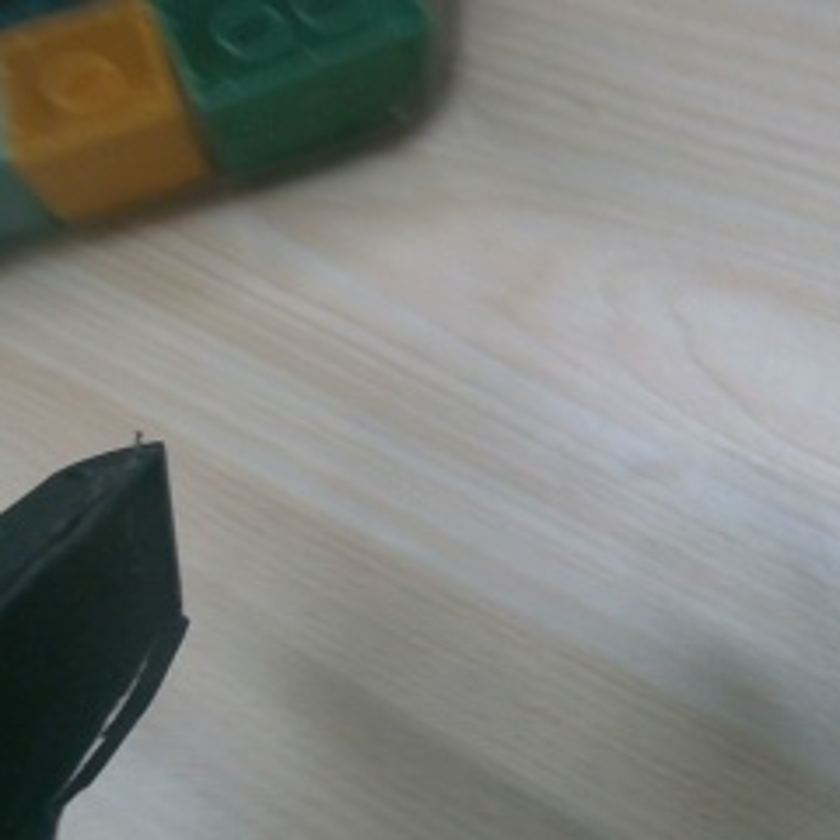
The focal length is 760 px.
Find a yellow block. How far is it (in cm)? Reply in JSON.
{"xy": [99, 134], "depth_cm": 13.8}
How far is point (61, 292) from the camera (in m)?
0.155
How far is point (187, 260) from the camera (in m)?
0.157
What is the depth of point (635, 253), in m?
0.153
